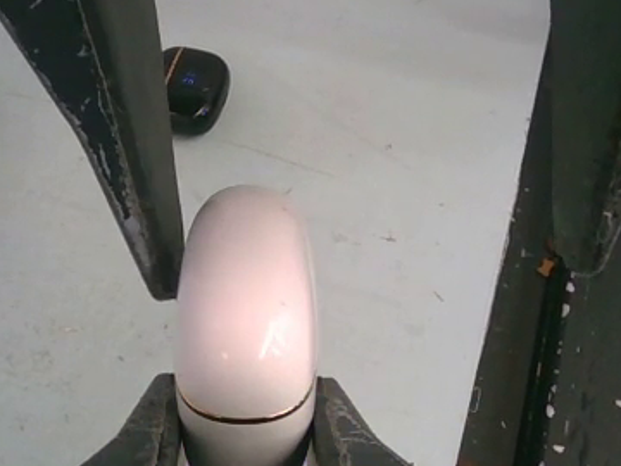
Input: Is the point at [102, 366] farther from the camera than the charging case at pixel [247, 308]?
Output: Yes
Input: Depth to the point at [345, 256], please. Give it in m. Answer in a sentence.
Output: The depth of the point at [345, 256] is 0.374 m.
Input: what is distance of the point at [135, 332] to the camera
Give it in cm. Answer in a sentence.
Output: In this image, the depth of the point at [135, 332] is roughly 34.4 cm.
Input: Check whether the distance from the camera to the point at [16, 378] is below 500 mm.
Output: Yes
